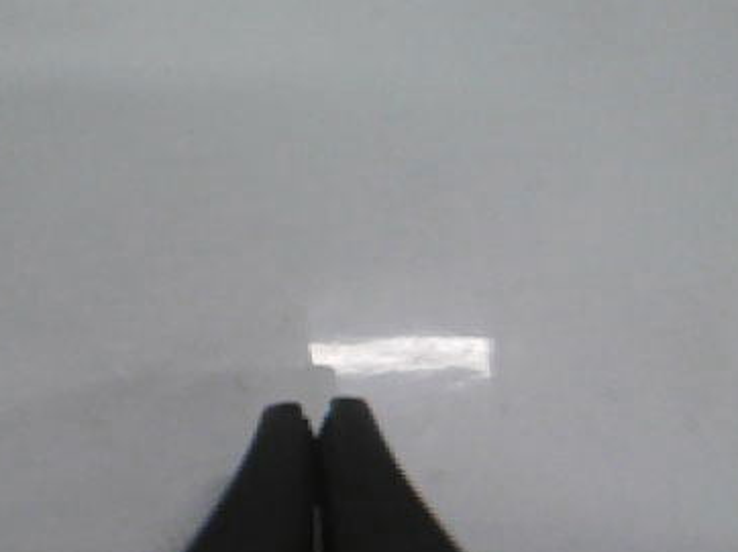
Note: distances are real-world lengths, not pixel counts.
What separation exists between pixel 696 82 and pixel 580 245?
0.103ft

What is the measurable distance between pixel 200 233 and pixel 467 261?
0.04 metres

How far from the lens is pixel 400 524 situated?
0.284 ft

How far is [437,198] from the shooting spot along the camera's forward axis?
155 millimetres

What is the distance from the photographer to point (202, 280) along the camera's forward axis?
151 millimetres

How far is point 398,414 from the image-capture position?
0.16m

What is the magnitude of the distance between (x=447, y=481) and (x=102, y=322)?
58 mm

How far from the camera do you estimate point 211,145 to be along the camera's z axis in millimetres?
150

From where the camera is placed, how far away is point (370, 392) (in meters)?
0.15

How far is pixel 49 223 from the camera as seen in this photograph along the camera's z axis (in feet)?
0.49

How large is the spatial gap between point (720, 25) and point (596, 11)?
2.0cm

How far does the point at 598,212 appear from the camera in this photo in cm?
15.7

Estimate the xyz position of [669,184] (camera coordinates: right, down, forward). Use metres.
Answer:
(0.047, -0.014, 0.158)

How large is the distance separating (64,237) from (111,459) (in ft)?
0.11

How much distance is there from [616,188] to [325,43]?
51 mm

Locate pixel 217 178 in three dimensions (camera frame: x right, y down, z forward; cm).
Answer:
(-2.3, -1.5, 15.1)

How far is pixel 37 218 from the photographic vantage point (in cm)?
14.8

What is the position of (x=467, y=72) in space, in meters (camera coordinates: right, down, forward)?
(0.015, -0.032, 0.154)
